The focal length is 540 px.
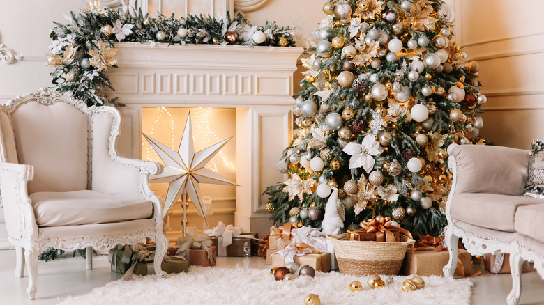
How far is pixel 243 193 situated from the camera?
4.39 meters

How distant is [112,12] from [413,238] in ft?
8.66

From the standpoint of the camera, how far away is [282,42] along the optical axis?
4137 millimetres

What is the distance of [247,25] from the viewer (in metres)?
4.16

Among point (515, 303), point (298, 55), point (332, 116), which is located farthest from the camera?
point (298, 55)

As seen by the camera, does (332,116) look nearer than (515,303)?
No

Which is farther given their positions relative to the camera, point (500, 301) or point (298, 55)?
point (298, 55)

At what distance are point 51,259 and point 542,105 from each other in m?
3.60

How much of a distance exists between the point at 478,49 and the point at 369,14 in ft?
4.23

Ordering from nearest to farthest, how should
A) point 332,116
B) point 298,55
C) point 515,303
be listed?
point 515,303, point 332,116, point 298,55

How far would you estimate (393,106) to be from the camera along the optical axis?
140 inches

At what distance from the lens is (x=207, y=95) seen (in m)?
4.12

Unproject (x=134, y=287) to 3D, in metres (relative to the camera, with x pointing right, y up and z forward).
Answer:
(-0.73, -0.72, 2.84)

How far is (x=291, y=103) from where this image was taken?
4246mm

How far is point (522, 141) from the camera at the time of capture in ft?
13.1

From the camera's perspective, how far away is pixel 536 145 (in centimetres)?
303

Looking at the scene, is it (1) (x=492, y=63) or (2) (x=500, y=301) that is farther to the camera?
(1) (x=492, y=63)

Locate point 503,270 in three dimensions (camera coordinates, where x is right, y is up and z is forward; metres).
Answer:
(1.41, -0.72, 3.27)

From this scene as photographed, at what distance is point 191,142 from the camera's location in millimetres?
3672

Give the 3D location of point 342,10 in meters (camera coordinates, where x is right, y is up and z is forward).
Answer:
(0.48, 0.96, 3.64)

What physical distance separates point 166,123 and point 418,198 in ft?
7.17

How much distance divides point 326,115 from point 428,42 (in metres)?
0.83

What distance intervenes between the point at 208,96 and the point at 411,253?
1.92 m
